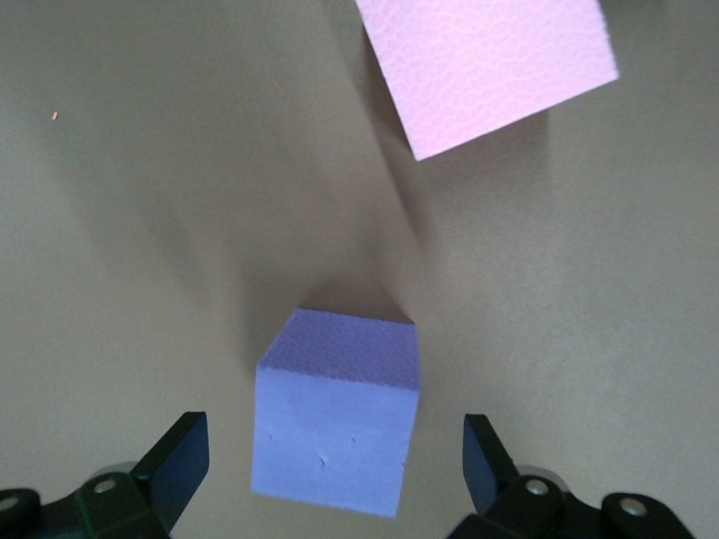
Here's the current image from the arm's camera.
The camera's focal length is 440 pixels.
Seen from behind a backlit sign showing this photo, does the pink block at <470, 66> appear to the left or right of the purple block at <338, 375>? Left.
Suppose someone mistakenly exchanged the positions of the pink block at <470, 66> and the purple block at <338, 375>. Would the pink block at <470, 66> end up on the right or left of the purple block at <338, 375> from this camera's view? Left.
